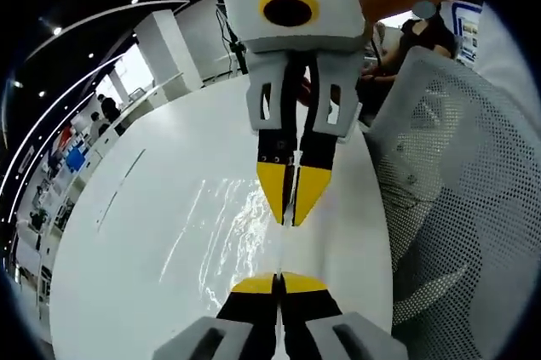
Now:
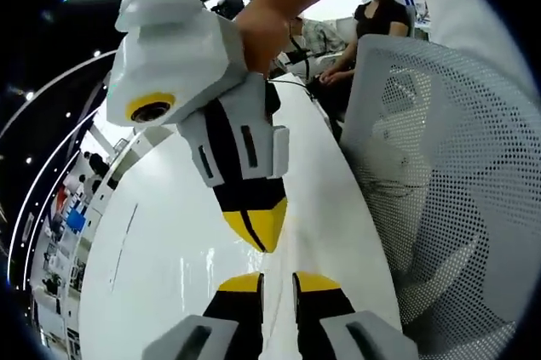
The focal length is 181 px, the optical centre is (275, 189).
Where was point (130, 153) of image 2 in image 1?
[145, 103]
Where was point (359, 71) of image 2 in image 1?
[400, 78]
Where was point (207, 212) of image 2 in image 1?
[216, 172]
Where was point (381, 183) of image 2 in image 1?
[391, 190]
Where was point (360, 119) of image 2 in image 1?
[388, 125]
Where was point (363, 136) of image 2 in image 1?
[386, 141]
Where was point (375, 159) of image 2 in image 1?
[392, 166]
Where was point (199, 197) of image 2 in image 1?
[211, 156]
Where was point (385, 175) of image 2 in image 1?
[398, 183]
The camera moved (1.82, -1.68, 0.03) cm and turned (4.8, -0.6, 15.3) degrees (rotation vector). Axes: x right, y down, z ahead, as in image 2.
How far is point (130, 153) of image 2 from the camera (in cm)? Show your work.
Same point in image 1: (145, 103)
Lens distortion: too large to triangulate
Estimated depth ≈ 235.8 cm
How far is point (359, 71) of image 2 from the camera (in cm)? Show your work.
Same point in image 1: (400, 78)
Lens distortion: too large to triangulate
Estimated depth ≈ 17.2 cm
